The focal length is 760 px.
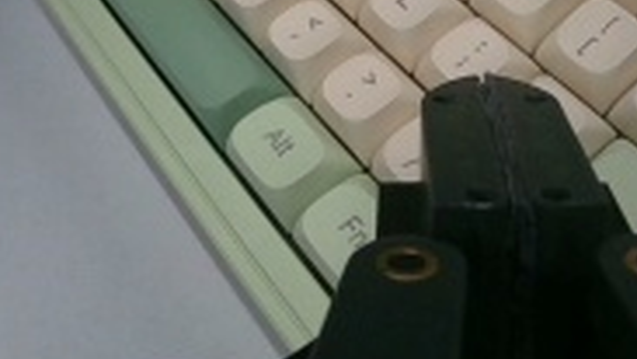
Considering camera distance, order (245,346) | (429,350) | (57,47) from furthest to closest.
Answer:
(57,47) > (245,346) > (429,350)

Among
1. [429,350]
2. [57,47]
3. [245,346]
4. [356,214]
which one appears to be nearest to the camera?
[429,350]

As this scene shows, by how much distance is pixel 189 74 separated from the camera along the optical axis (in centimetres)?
15.8

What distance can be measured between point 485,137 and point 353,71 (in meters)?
0.067

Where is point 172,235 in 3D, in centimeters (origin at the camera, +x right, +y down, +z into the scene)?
(-3.1, 1.2, 17.5)

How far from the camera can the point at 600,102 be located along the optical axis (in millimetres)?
129

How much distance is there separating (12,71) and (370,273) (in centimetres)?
16.9

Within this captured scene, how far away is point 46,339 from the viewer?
0.172 m

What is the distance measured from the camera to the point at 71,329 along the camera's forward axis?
0.172 metres

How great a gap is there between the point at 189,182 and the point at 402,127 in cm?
4.5

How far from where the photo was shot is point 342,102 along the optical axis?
14.2cm

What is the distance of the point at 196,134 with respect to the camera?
0.510 ft

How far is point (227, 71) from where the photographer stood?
0.154 meters

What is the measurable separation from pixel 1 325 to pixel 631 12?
147 mm

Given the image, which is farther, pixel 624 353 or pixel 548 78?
pixel 548 78

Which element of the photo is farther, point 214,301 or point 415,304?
point 214,301

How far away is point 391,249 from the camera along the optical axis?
0.071 metres

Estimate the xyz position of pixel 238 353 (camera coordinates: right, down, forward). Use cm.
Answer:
(-1.5, 3.4, 15.8)

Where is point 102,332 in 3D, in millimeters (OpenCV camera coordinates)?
(-44, 31, 169)

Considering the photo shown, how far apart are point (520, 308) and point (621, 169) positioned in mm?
58

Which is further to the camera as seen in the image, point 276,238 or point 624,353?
point 276,238

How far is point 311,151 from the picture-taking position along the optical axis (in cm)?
14.1

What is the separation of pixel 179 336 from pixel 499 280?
10.4 cm
